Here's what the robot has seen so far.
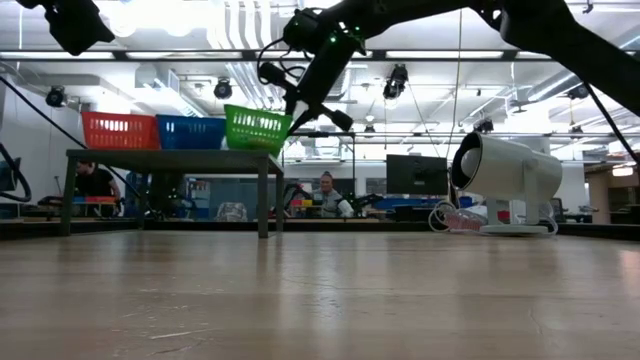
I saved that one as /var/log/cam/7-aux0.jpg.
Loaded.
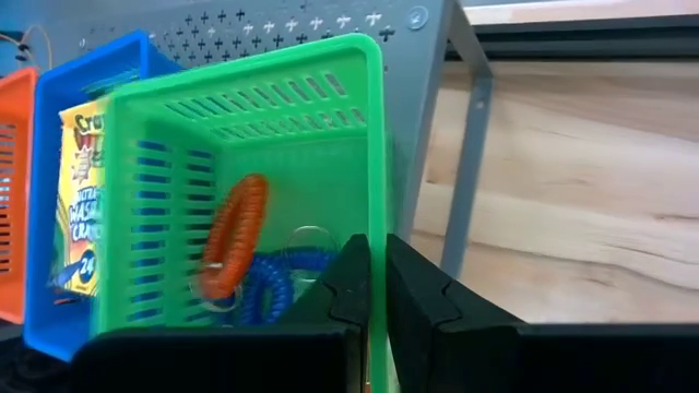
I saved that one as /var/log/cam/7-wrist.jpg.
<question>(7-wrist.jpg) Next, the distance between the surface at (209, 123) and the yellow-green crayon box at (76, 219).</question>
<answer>93 mm</answer>
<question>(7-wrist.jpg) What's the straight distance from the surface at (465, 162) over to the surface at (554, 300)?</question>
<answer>113 mm</answer>
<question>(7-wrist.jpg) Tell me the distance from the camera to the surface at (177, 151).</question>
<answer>165 mm</answer>
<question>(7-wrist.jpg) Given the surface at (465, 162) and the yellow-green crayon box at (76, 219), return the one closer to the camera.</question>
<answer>the yellow-green crayon box at (76, 219)</answer>
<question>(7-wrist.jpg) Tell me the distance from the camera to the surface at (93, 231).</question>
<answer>176 mm</answer>
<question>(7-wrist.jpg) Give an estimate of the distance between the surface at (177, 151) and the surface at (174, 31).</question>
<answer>118 mm</answer>
